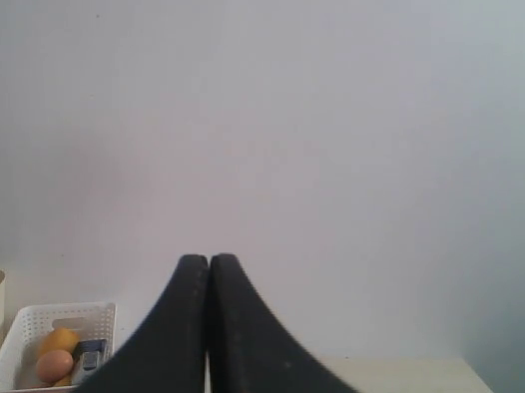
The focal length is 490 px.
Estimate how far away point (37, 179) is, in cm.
74.7
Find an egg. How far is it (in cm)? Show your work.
Location: (55, 364)
Edges: (45, 353), (63, 377)
Span in pixels = √((63 - 45)² + (377 - 353)²) = 30 px
Real span ≈ 4.4 cm
Depth = focal length · real span / span in pixels = 490 · 4.4 / 30 = 71.9 cm
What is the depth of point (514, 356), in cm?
78.0
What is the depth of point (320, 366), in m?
0.071
